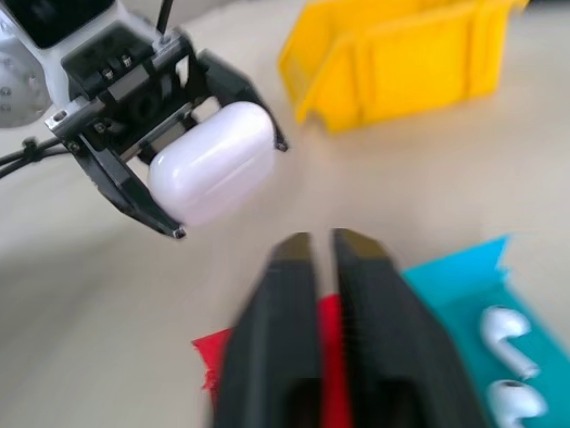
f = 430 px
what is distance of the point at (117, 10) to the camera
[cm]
20.5cm
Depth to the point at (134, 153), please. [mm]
234mm
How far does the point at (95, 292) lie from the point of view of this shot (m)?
0.273m
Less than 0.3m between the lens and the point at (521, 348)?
yes
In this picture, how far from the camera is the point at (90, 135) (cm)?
20.5cm
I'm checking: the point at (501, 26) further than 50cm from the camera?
no
